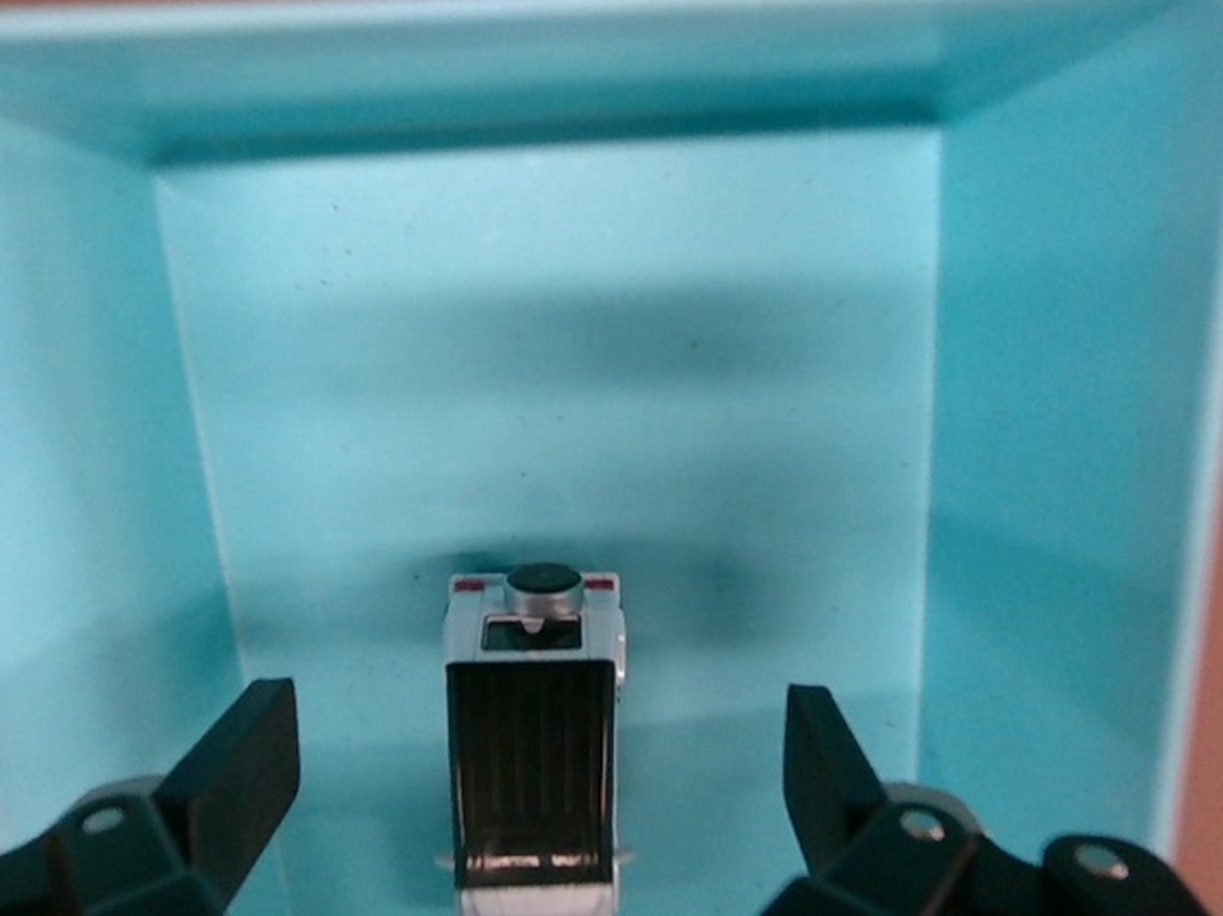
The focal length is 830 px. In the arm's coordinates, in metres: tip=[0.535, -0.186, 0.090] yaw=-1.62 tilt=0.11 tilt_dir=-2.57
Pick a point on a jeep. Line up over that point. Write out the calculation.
Jeep: at (531, 747)
Going straight down, the gripper lands at: (547, 580)
Error right in the picture ≈ -0.005 m
Error up in the picture ≈ -0.035 m
Picture right, in the arm's axes = (cos(yaw), sin(yaw)) = (cos(-1.62), sin(-1.62)) = (-0.049, -0.999)
Picture up, in the arm's axes = (-sin(yaw), cos(yaw)) = (0.999, -0.049)
Move = error right × picture right + error up × picture up = -0.005 × (-0.049, -0.999) + (-0.035) × (0.999, -0.049) = (-0.035, 0.007) m
New position = tip + move = (0.535, -0.186) + (-0.035, 0.007) = (0.500, -0.179) m
Distance to move = √((-0.035)² + 0.007²) = 0.036 m
Lined up to begin with (within 0.02 m)? 0.036 ≥ 0.02, so no
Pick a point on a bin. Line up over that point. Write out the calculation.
Bin: at (1082, 316)
Going straight down, the gripper lands at: (547, 580)
Error right in the picture ≈ 0.122 m
Error up in the picture ≈ 0.072 m
Picture right, in the arm's axes = (cos(yaw), sin(yaw)) = (cos(-1.62), sin(-1.62)) = (-0.049, -0.999)
Picture up, in the arm's axes = (-sin(yaw), cos(yaw)) = (0.999, -0.049)
Move = error right × picture right + error up × picture up = 0.122 × (-0.049, -0.999) + 0.072 × (0.999, -0.049) = (0.066, -0.125) m
New position = tip + move = (0.535, -0.186) + (0.066, -0.125) = (0.601, -0.311) m
Distance to move = √(0.066² + (-0.125)²) = 0.141 m
Lined up to begin with (within 0.02 m)? 0.141 ≥ 0.02, so no
